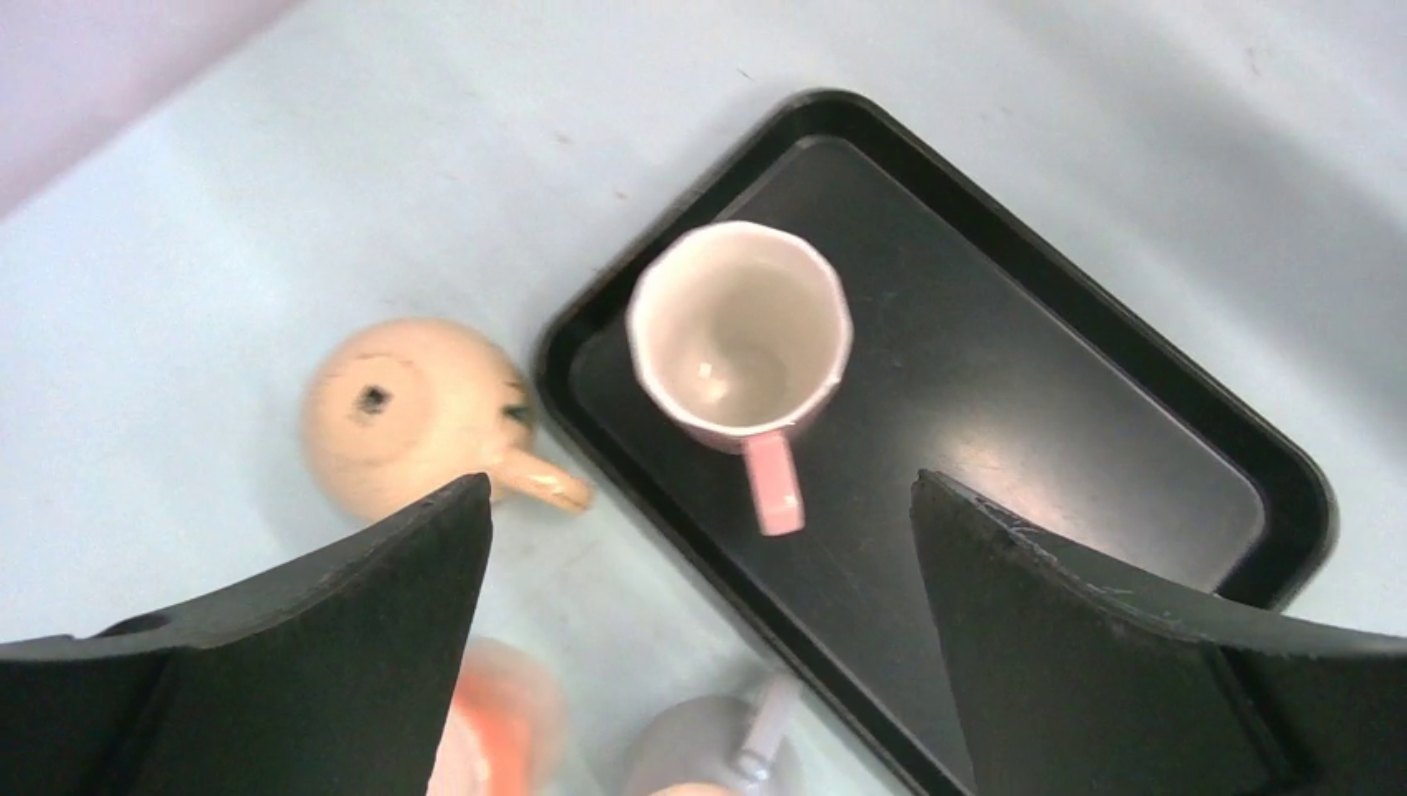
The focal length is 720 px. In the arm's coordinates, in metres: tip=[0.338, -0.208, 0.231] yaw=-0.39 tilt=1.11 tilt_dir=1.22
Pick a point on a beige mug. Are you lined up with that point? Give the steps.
Beige mug: at (417, 410)
Spot straight below the gripper: (741, 540)
Error right in the image ≈ -0.131 m
Error up in the image ≈ 0.049 m
Image right, in the arm's axes = (cos(yaw), sin(yaw)) = (cos(-0.39), sin(-0.39)) = (0.925, -0.380)
Image up, in the arm's axes = (-sin(yaw), cos(yaw)) = (0.380, 0.925)
Move = error right · image right + error up · image up = -0.131 · (0.925, -0.380) + 0.049 · (0.380, 0.925) = (-0.103, 0.095) m
Target = tip + move = (0.338, -0.208) + (-0.103, 0.095) = (0.235, -0.113) m
Length of the move = √((-0.103)² + 0.095²) = 0.140 m
Lined up (within 0.02 m)? 0.140 ≥ 0.02, so no
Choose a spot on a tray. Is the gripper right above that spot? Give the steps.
Tray: at (1012, 388)
Spot straight below the gripper: (741, 540)
Error right in the image ≈ 0.142 m
Error up in the image ≈ 0.076 m
Image right, in the arm's axes = (cos(yaw), sin(yaw)) = (cos(-0.39), sin(-0.39)) = (0.925, -0.380)
Image up, in the arm's axes = (-sin(yaw), cos(yaw)) = (0.380, 0.925)
Move = error right · image right + error up · image up = 0.142 · (0.925, -0.380) + 0.076 · (0.380, 0.925) = (0.160, 0.016) m
Target = tip + move = (0.338, -0.208) + (0.160, 0.016) = (0.498, -0.192) m
Length of the move = √(0.160² + 0.016²) = 0.161 m
Lined up (within 0.02 m)? 0.161 ≥ 0.02, so no
